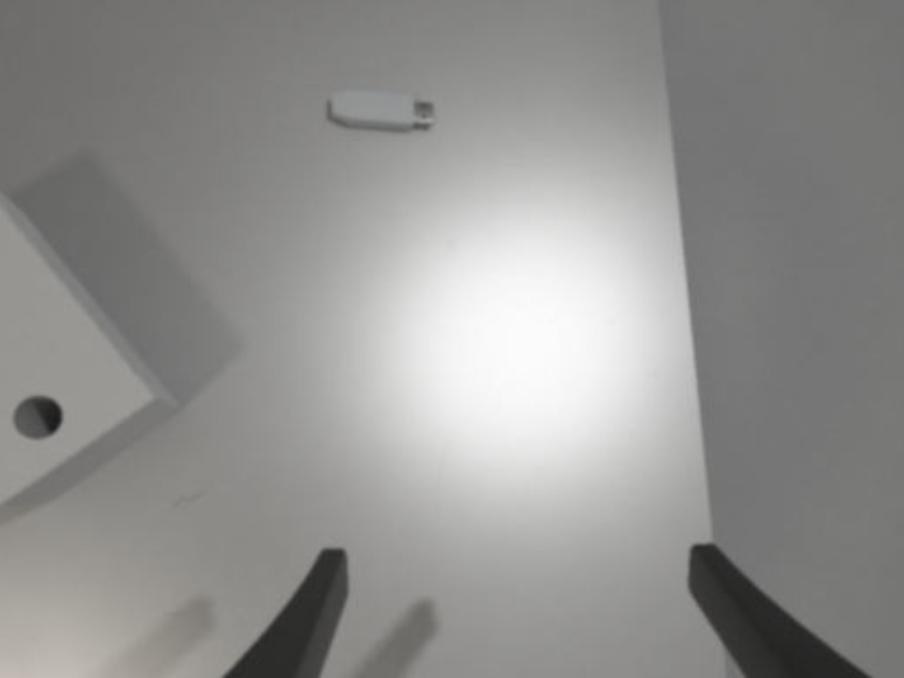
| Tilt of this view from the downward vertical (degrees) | 16 |
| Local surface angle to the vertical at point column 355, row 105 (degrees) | 88 |
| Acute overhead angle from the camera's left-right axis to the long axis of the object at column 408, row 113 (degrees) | 2 |
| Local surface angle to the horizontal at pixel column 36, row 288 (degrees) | 0 |
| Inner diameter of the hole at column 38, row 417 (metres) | 0.01 |
